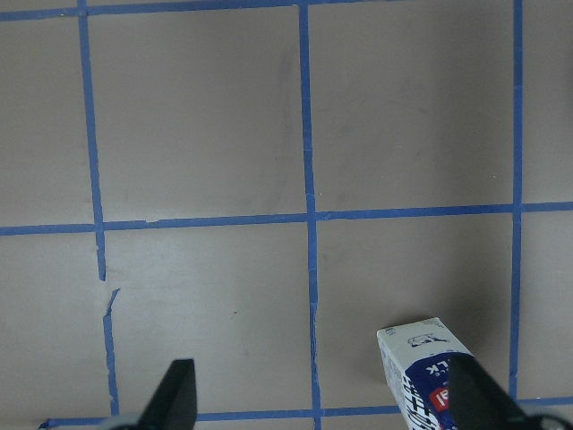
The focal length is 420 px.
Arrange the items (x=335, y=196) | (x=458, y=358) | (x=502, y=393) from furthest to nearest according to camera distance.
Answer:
1. (x=335, y=196)
2. (x=458, y=358)
3. (x=502, y=393)

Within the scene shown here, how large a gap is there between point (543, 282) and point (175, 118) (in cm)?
46.5

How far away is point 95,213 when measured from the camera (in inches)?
18.85

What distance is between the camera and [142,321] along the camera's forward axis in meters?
0.49

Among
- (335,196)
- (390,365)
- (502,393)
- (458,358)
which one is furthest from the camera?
(335,196)

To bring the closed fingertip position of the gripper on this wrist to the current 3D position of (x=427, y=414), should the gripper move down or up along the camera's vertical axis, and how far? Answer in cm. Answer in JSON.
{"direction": "down", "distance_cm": 10.8}

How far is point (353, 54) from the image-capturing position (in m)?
0.46

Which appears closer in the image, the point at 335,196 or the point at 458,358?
the point at 458,358

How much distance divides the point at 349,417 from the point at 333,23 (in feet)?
1.51

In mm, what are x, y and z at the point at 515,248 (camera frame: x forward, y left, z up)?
(484, -264, -39)

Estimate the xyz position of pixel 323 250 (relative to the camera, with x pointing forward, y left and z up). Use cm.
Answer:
(48.4, -4.1, -4.1)

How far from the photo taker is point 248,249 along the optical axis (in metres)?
0.48

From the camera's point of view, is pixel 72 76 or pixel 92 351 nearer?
pixel 72 76

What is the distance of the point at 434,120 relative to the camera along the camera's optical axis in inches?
18.39

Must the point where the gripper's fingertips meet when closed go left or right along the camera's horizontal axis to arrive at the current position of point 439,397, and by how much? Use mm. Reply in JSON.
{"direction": "right", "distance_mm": 109}

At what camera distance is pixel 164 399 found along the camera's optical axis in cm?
11.8

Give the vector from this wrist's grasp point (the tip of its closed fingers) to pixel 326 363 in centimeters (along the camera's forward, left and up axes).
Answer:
(33.9, -3.4, -12.0)

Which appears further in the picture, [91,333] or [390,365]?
[91,333]

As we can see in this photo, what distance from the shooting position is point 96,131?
0.47m

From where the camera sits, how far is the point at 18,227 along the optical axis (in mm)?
480

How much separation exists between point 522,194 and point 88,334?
533mm

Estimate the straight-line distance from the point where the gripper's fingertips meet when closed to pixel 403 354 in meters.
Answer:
0.29

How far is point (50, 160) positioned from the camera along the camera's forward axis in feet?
1.55

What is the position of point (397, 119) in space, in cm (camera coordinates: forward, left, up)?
(46.7, -12.2, 10.7)

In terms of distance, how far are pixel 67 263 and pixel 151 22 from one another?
0.951 feet

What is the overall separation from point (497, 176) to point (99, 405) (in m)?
0.54

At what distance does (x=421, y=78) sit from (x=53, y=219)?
447 millimetres
